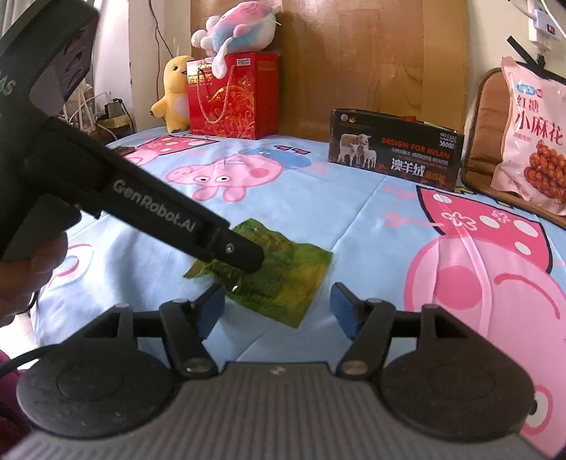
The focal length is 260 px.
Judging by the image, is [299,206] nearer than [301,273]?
No

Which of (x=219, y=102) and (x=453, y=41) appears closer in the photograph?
(x=453, y=41)

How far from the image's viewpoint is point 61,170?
0.066 meters

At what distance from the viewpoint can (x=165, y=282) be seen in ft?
0.565

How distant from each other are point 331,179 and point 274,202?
101mm

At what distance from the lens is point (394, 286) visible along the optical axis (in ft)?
0.535

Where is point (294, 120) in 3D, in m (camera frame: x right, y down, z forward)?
(0.040, -0.258, 0.589)

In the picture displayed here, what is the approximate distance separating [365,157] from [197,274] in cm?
29.6

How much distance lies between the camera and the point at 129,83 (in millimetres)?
668

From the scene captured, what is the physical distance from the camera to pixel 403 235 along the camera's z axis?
0.214 metres

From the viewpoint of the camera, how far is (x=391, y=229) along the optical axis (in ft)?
0.733

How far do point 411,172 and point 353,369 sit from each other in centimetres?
34.7

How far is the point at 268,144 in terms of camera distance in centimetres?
49.1

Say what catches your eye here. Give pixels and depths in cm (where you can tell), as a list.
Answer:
- red gift bag [232,97]: 51.9 cm
- wooden chair [488,142]: 35.7 cm
- pink bag [531,145]

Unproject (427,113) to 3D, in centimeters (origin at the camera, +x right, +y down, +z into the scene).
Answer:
(29.6, -22.7, 42.2)

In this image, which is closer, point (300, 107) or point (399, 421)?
point (399, 421)

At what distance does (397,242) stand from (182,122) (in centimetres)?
63.4

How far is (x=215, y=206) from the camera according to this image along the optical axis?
0.872ft
